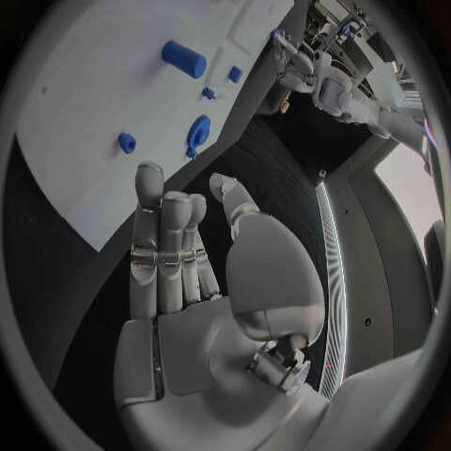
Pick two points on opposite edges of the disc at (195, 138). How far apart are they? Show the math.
Real span ~ 7.6 cm
Edge pixels: (187, 156), (207, 116)
Span in the image = sqrt((207 - 187)**2 + (156 - 116)**2) = 45 px
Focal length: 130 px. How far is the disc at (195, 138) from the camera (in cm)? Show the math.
Depth = focal length * real span / span in the image = 130 * 7.6 / 45 = 22.0 cm
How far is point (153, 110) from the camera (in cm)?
10.5
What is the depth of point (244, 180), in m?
1.060
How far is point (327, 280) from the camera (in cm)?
127.1
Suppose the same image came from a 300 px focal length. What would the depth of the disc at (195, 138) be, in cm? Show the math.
Depth = focal length * real span / span in the image = 300 * 7.6 / 45 = 50.7 cm
